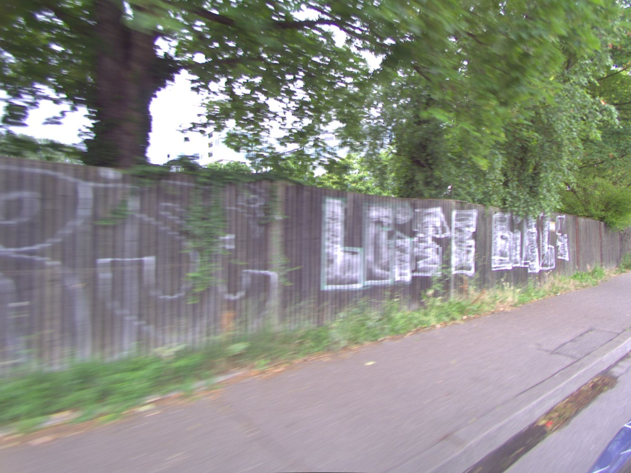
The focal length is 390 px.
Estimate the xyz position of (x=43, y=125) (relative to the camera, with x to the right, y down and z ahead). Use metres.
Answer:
(-3.09, -1.21, 4.48)

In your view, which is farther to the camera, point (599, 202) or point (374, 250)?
point (599, 202)

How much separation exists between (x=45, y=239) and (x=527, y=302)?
7955 mm

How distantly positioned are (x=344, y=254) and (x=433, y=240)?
215cm

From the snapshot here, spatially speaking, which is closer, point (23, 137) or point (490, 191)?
point (23, 137)

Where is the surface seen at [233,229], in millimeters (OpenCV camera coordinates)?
(-959, -84, 4587)

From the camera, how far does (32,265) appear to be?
341 centimetres

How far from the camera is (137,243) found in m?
3.93

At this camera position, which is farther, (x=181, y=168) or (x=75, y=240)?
(x=181, y=168)

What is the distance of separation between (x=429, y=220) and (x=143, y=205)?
4794 mm

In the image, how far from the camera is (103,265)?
12.3ft

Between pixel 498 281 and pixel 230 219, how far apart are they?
6475mm

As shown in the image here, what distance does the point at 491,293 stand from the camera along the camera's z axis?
7.75m

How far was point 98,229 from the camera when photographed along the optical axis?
3715mm

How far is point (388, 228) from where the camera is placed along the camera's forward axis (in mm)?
6308

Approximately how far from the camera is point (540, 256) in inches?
389

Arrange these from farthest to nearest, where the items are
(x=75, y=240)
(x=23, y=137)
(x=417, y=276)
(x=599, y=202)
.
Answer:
(x=599, y=202) → (x=417, y=276) → (x=23, y=137) → (x=75, y=240)

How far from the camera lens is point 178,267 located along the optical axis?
4.18m

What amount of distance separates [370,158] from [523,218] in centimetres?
396

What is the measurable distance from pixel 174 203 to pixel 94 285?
1.06 meters

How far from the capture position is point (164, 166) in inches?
158

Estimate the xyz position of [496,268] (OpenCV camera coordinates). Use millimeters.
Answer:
(3950, 669, 8495)

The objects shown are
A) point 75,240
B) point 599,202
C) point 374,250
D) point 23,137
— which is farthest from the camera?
point 599,202
